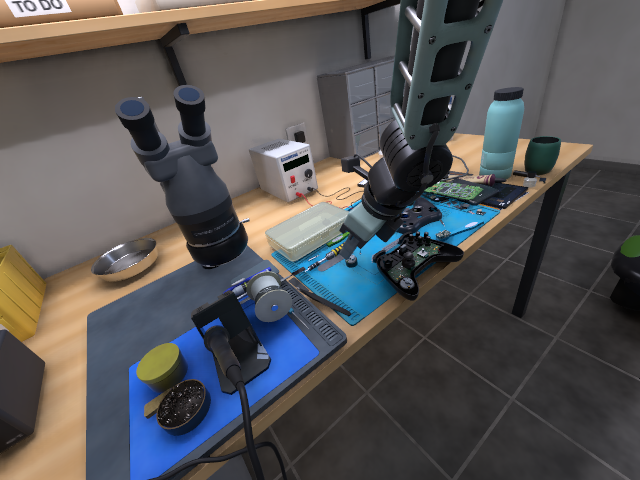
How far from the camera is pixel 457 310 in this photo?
52.54 inches

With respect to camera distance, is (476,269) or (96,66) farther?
(476,269)

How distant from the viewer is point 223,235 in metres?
0.413

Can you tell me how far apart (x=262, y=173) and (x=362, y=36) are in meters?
0.684

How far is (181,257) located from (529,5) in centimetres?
234.0

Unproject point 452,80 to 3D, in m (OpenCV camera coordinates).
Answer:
(0.121, -0.145, 0.257)

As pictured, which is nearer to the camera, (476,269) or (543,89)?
(476,269)

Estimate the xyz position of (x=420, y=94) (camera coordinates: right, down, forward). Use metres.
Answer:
(0.092, -0.133, 0.258)

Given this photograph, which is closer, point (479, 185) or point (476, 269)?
point (479, 185)

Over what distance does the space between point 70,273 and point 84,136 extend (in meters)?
0.363

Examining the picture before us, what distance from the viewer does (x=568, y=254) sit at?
1.499 meters

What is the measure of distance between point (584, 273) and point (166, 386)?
179.8 cm

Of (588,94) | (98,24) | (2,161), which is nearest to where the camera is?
(98,24)

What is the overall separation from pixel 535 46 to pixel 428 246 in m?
2.230

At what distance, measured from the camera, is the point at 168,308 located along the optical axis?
0.552 m

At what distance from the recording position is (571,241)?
5.164 feet

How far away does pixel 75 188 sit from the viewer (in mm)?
740

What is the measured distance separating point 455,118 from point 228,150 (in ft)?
2.638

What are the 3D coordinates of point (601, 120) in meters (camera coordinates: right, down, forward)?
(2.019, -0.857, 2.027)

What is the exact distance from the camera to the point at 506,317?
49.50 inches

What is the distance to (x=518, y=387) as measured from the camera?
101.7 cm

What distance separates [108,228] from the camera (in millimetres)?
815

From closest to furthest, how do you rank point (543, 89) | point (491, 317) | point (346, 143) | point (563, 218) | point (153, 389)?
point (153, 389) → point (346, 143) → point (491, 317) → point (563, 218) → point (543, 89)
